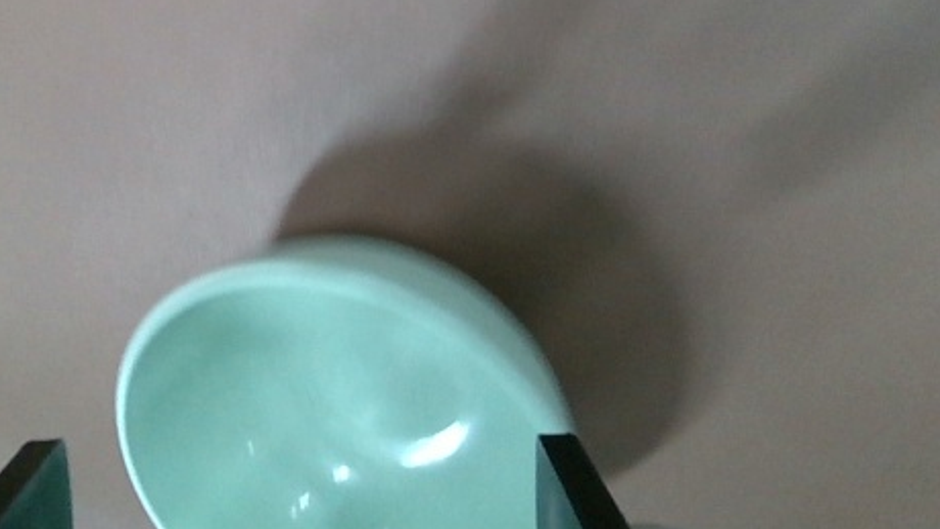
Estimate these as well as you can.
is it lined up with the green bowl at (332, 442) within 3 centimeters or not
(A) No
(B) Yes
A
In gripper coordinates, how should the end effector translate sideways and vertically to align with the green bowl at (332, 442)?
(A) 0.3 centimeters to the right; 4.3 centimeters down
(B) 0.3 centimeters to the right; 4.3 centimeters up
A
